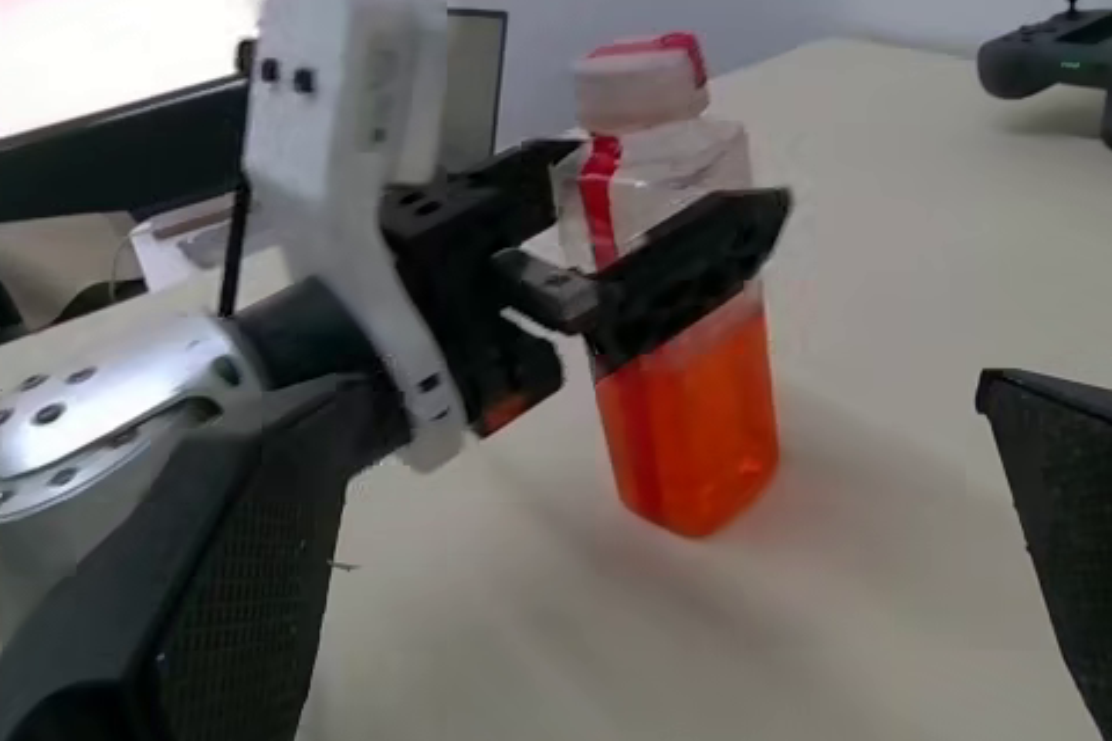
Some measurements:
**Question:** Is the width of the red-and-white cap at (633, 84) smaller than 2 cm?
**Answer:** No.

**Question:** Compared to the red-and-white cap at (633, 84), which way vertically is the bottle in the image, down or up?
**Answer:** Down.

